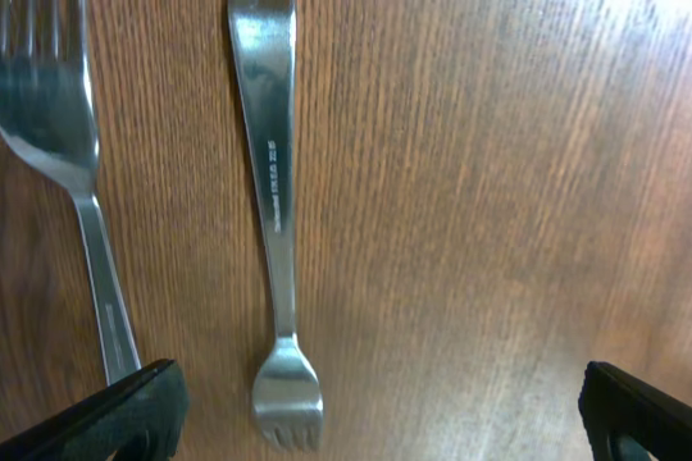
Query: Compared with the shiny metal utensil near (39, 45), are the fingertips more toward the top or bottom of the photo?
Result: Bottom.
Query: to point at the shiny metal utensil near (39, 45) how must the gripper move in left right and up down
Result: 10.1 centimetres to the left and 7.0 centimetres up.
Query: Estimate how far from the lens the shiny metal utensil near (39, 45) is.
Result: 12.3 centimetres.
